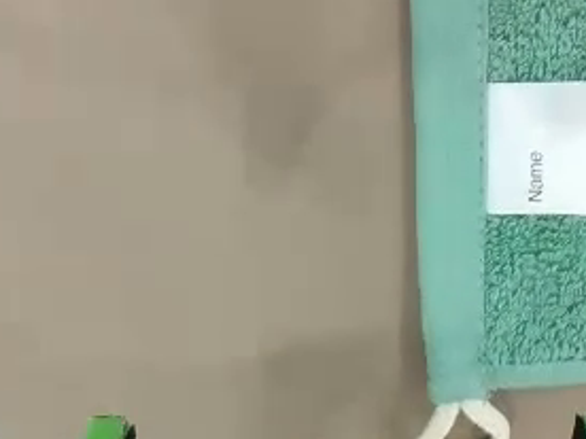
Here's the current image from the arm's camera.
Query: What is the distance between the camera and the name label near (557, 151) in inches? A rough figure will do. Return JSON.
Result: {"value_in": 7}
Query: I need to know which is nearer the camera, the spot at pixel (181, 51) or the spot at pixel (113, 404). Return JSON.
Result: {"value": "spot at pixel (181, 51)"}
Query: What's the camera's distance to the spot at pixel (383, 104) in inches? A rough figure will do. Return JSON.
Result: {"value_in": 7}
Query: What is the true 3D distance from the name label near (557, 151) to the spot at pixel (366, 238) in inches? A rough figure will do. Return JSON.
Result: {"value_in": 2}
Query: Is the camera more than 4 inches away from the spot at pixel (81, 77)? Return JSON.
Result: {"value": true}
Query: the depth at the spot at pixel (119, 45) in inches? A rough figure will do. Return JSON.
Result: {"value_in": 7}
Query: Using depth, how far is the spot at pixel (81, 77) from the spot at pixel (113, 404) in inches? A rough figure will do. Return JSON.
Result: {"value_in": 4}
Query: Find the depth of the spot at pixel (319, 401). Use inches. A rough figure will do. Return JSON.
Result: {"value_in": 8}
